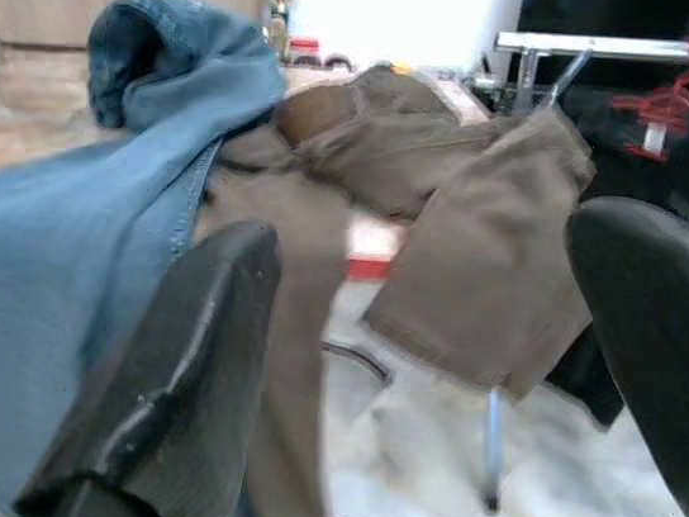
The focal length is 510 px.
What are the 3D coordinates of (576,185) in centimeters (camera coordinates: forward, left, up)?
(36.1, -16.6, 5.2)

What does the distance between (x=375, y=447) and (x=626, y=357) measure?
112.5cm

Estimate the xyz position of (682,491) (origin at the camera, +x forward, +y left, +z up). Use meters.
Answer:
(0.074, -0.049, -0.034)

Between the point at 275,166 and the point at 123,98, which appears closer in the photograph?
the point at 275,166

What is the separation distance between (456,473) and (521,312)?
89.1 centimetres

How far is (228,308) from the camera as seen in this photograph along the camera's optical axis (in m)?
0.071

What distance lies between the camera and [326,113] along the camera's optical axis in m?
0.432

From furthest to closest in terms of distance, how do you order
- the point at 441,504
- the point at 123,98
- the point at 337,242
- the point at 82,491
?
the point at 441,504, the point at 123,98, the point at 337,242, the point at 82,491

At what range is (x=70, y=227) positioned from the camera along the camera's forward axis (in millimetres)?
311

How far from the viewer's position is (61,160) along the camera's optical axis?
1.167 ft

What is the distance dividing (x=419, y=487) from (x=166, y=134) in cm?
92.0

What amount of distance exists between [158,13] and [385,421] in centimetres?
99.7

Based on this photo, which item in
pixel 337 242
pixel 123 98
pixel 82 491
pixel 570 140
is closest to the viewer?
pixel 82 491

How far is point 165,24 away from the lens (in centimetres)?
48.0

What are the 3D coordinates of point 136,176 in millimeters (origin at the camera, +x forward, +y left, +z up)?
(325, 134, 53)

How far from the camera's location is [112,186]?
32.0cm

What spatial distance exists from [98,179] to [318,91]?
199mm

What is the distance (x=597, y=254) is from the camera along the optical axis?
9.2 cm

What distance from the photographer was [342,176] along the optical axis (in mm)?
382

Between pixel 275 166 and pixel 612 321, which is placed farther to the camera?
pixel 275 166

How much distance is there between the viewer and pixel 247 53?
0.495m

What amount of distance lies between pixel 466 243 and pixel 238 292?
10.25 inches
